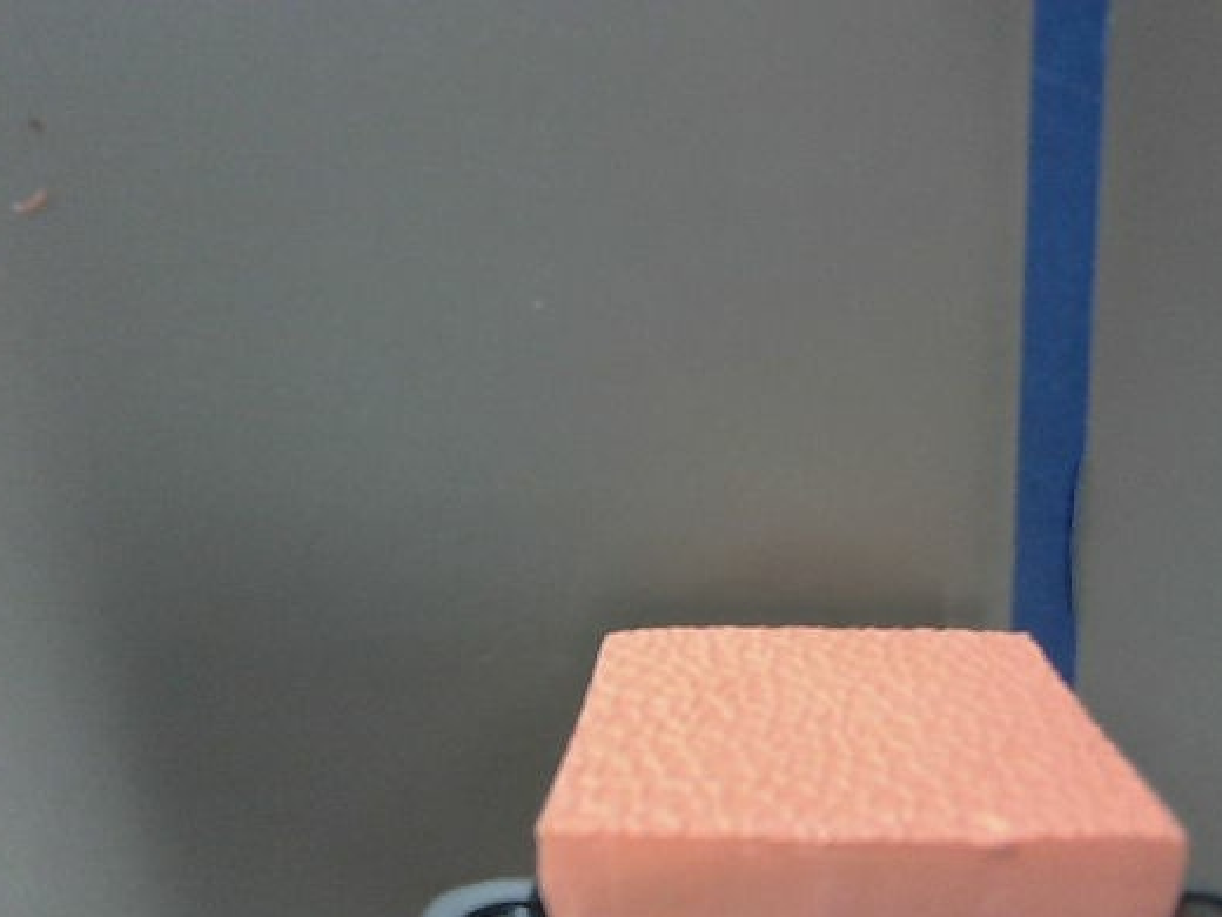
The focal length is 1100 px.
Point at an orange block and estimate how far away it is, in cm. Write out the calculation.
Location: (861, 880)
Edge pixels: (539, 878), (1180, 878)
Size in the image = 1180 - 539 = 641 px
Real size ≈ 6.1 cm
Distance = focal length × real size / size in the image = 1100 × 6.1 / 641 = 10.5 cm
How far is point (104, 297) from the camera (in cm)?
15.0
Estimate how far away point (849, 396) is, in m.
0.154
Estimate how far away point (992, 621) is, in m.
0.162
